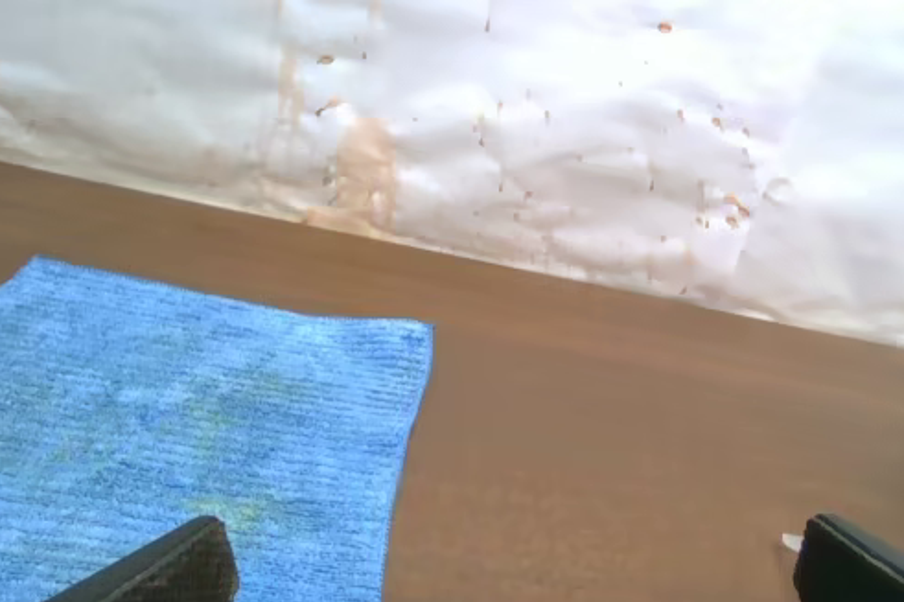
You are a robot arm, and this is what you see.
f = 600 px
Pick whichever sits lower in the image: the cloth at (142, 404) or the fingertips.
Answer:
the fingertips
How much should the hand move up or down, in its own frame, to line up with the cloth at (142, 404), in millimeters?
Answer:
112 down
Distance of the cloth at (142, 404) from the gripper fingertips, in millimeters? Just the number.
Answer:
315
